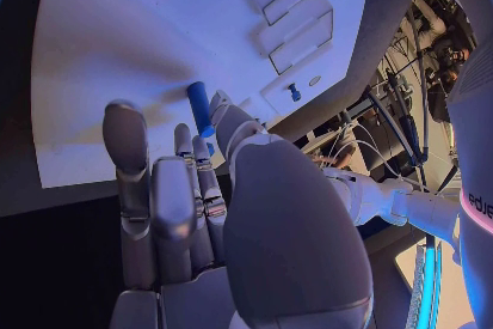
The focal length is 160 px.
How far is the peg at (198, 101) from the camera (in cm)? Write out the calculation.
Actual span: about 4.4 cm
Edge pixels: (194, 82), (207, 137)
Span in pixels = sqrt((207 - 194)^2 + (137 - 82)^2) = 57 px
Depth = focal length * actual span / span in pixels = 160 * 4.4 / 57 = 12.4 cm
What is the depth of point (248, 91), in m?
0.20
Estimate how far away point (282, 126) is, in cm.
40.7
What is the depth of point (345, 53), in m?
0.20
